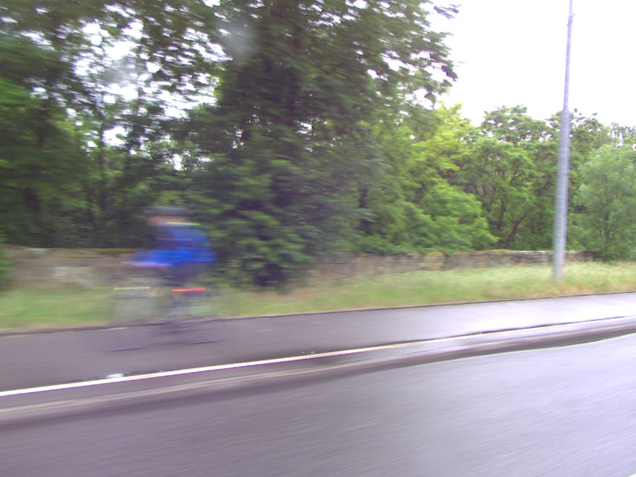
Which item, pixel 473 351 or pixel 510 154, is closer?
pixel 473 351

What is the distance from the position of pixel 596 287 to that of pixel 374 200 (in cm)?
966

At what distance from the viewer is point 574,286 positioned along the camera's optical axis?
1535 centimetres

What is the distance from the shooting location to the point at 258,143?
11.2 m

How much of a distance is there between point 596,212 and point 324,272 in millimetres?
17464

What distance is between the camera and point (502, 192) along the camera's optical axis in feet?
109

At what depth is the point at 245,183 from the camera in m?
11.1

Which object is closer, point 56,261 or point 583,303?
point 56,261

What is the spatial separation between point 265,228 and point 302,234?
1.53 meters

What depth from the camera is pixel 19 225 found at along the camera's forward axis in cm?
1201

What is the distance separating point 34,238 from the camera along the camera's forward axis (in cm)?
1246

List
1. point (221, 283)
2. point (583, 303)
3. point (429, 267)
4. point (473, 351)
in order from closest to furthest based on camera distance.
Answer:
point (221, 283), point (473, 351), point (583, 303), point (429, 267)

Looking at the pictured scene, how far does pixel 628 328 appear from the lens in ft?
33.2

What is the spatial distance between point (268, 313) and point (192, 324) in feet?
7.35

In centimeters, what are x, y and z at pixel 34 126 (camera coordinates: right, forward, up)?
(-806, 1278, 307)

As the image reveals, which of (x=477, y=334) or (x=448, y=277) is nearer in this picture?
(x=477, y=334)

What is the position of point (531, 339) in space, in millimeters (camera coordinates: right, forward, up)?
(3537, 8338, -1638)

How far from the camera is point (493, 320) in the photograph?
9.47 metres

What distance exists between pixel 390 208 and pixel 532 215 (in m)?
25.0

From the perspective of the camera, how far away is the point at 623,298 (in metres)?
13.8

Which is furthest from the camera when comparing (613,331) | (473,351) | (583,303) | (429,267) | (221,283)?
(429,267)

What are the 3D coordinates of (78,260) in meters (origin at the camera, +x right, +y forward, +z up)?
(-5.99, 11.27, -0.52)

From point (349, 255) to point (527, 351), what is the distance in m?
9.34
